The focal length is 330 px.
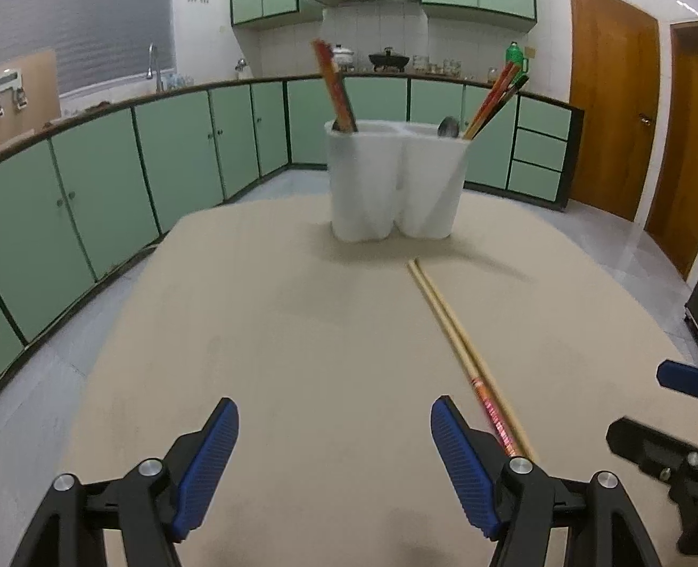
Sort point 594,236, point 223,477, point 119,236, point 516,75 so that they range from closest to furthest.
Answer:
point 223,477 < point 516,75 < point 119,236 < point 594,236

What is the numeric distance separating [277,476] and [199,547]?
0.060 m

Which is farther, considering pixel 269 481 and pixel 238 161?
pixel 238 161

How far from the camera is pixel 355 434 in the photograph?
6.72 inches

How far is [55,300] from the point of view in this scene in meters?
0.917

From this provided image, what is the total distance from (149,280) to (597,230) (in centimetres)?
243.9

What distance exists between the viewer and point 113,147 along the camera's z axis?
104.5cm

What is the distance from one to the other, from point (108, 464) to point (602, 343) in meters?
0.394

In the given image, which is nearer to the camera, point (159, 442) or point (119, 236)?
point (159, 442)

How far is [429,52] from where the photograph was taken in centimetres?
206.0

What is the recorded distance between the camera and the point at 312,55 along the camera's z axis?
235.8 centimetres

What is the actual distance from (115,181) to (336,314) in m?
1.402

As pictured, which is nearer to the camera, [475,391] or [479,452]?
[479,452]

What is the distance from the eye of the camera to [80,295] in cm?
103.9

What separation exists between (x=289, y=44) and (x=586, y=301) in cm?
311.2

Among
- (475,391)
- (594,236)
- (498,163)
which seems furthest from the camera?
(498,163)

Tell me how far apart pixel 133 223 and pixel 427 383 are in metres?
1.533

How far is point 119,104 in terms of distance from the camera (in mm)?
992

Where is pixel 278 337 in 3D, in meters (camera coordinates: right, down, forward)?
(-0.052, 0.040, 0.236)

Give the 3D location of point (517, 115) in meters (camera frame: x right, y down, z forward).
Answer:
(1.089, -1.107, 1.708)

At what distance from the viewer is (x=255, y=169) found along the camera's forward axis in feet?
6.814

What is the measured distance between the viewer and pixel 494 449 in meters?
0.080

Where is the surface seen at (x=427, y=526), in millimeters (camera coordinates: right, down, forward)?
(41, 118, 125)
